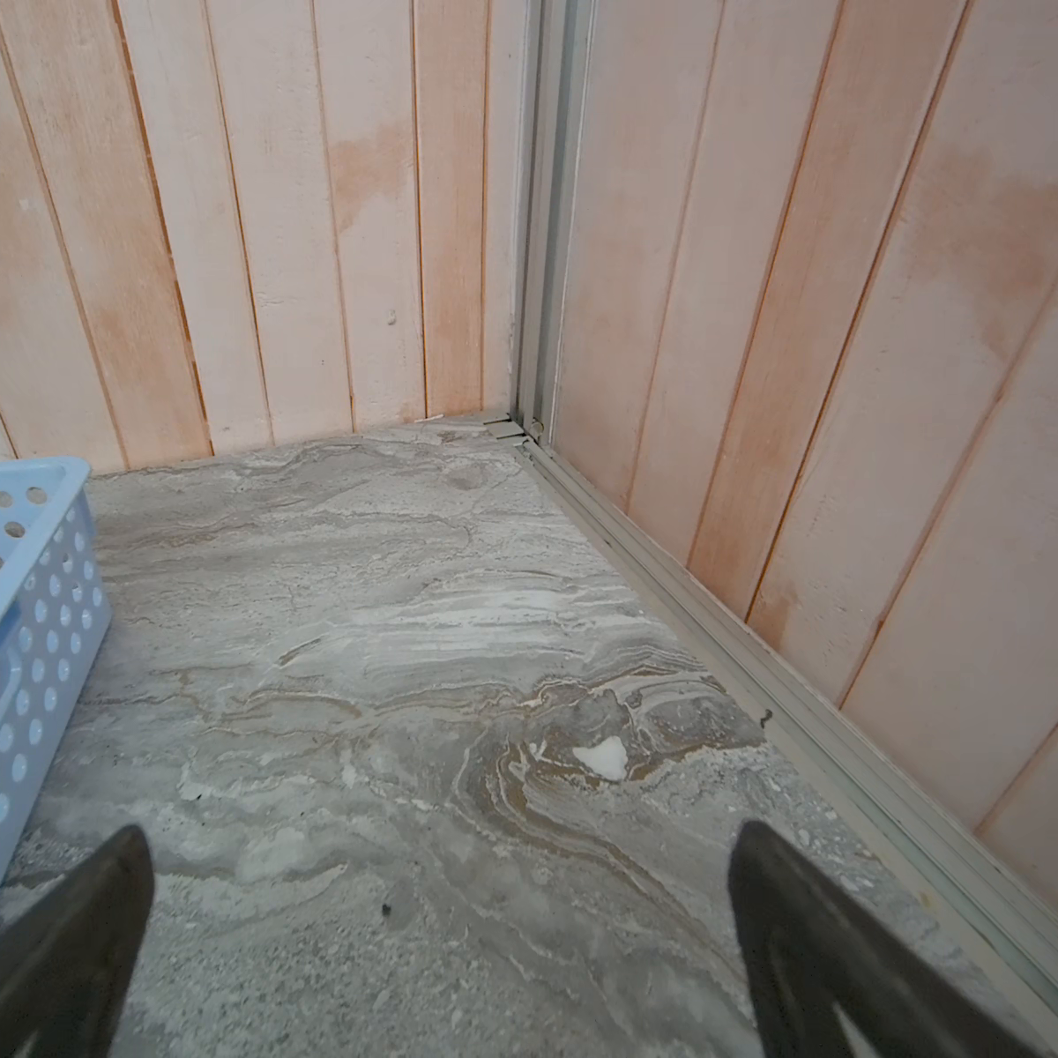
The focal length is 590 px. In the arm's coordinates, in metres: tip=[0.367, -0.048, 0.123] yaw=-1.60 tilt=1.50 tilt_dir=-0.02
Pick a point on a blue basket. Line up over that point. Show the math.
Blue basket: pixel (57, 551)
Where the gripper would land: below the image
Gap right in the image ≈ -0.163 m
Gap up in the image ≈ 0.145 m
Image right, in the arm's axes = (cos(yaw), sin(yaw)) = (cos(-1.60), sin(-1.60)) = (-0.029, -1.000)
Image up, in the arm's axes = (-sin(yaw), cos(yaw)) = (1.000, -0.029)
Move = gap right × image right + gap up × image up = -0.163 × (-0.029, -1.000) + 0.145 × (1.000, -0.029) = (0.150, 0.159) m
Target = tip + move = (0.367, -0.048) + (0.150, 0.159) = (0.517, 0.111) m
Length of the move = √(0.150² + 0.159²) = 0.219 m
Lined up to begin with (within 0.02 m)? 0.219 ≥ 0.02, so no
